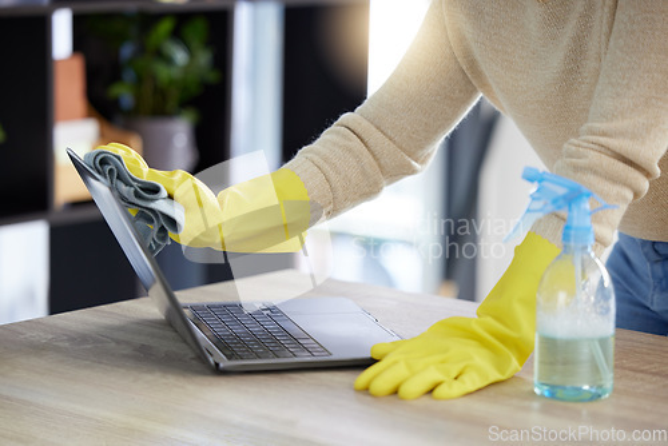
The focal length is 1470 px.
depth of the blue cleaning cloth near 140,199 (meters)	1.48
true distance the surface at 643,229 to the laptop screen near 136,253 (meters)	0.61
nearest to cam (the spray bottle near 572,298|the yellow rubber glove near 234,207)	spray bottle
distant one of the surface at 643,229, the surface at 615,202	surface at 643,229
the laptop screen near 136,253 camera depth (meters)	1.44
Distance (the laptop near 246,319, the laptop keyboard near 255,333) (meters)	0.06
